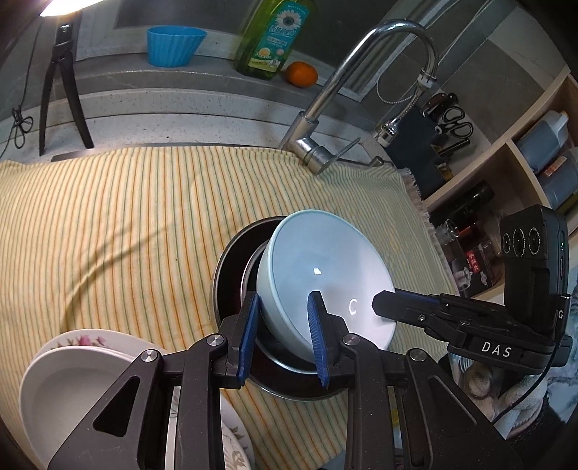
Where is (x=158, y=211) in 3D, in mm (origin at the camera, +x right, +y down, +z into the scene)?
(-131, -29, 200)

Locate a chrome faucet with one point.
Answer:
(343,70)

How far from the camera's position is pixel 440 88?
0.430 meters

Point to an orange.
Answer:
(302, 73)

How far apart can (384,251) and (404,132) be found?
0.408m

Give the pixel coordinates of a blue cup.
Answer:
(175, 45)

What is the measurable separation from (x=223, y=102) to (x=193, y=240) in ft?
0.981

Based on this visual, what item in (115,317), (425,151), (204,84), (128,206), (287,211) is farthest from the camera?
(425,151)

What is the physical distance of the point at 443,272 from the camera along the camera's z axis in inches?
16.55

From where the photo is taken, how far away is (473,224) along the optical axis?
47.7 centimetres

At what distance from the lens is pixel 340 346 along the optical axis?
0.076 m

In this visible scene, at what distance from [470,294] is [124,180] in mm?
716

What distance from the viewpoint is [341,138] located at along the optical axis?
548mm

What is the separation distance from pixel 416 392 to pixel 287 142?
1.160 feet

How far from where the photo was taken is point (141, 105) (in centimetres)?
27.3

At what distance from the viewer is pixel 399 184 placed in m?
0.480

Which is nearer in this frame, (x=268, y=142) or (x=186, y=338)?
(x=186, y=338)

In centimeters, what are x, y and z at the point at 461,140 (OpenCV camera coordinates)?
(45.4, -25.9, 39.6)

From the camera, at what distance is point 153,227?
0.189 meters

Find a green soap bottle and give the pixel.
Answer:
(271,40)

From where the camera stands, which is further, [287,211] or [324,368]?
[287,211]
